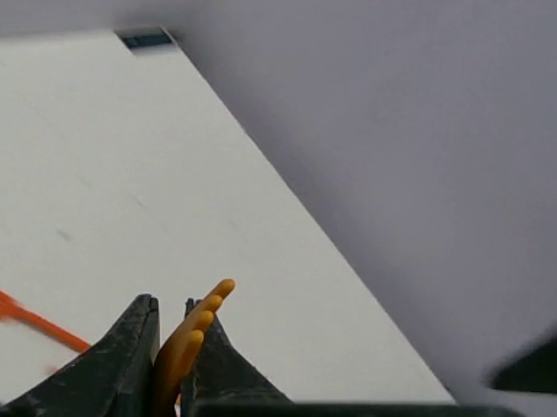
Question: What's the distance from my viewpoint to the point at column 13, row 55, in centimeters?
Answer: 57.1 centimeters

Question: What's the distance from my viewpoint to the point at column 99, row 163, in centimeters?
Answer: 57.7 centimeters

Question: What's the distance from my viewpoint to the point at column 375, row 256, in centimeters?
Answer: 87.2 centimeters

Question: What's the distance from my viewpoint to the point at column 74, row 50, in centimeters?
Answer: 64.9 centimeters

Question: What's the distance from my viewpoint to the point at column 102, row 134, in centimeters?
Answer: 60.4 centimeters

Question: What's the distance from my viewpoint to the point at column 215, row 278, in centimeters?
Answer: 60.8 centimeters

